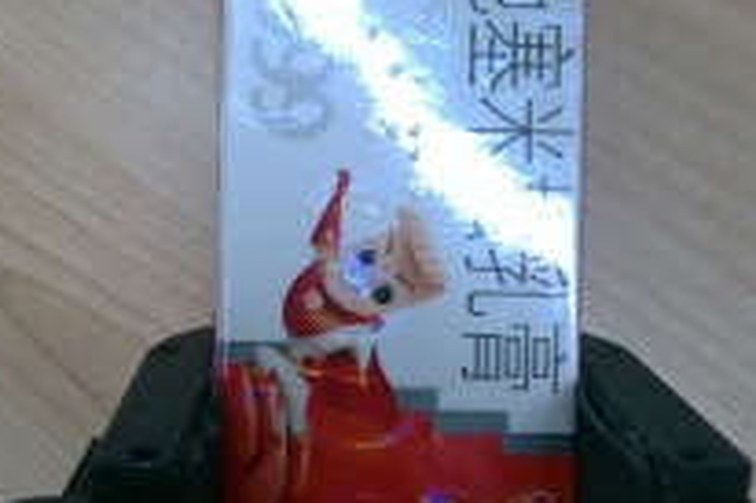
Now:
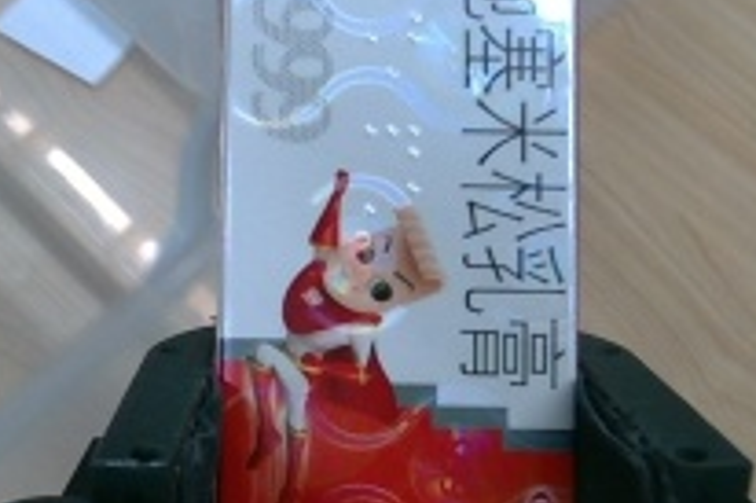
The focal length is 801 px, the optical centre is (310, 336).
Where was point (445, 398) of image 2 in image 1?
moved
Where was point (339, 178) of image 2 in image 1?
moved
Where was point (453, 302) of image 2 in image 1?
moved
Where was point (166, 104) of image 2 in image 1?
out of view
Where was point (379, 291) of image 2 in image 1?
moved
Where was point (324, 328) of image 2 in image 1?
moved
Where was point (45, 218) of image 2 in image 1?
out of view
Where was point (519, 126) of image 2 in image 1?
moved
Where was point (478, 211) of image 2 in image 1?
moved
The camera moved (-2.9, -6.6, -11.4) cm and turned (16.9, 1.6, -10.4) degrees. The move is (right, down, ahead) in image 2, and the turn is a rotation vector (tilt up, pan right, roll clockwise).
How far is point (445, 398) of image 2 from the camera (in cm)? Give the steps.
Same point in image 1: it moved, so can't triangulate
Estimated depth: about 8.9 cm
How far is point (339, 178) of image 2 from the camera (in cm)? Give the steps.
Same point in image 1: it moved, so can't triangulate
Estimated depth: about 9.0 cm
